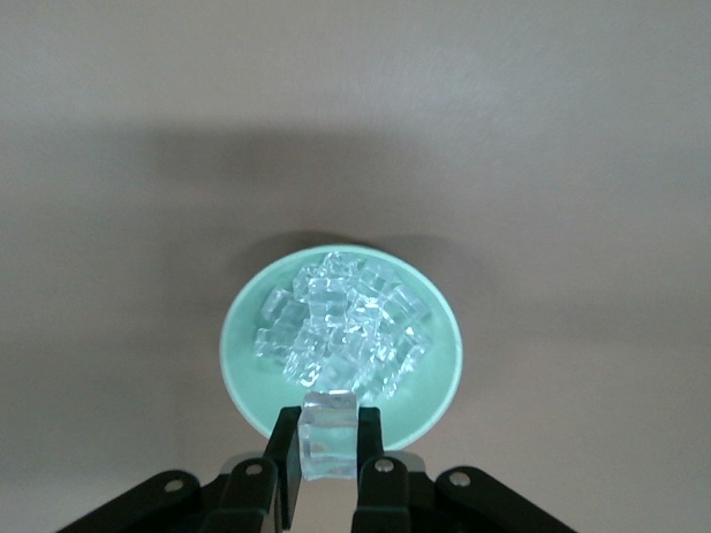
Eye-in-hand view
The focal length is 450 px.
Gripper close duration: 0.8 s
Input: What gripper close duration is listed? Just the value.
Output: 0.8 s
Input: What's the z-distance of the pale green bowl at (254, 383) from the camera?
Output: ~27.1 centimeters
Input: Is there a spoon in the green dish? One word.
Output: No
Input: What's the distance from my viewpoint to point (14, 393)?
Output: ~31.9 centimeters
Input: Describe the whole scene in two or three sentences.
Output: A pale green bowl full of clear, ice-like cubes sits on a plain greyish surface. Black gripper fingers come in from the bottom edge with one clear cube between them. Soft shadows fall on the surface around the bowl.
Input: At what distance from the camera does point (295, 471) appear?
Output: ~13.8 centimeters
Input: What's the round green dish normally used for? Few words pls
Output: Holding food
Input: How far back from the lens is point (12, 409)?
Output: ~32.3 centimeters
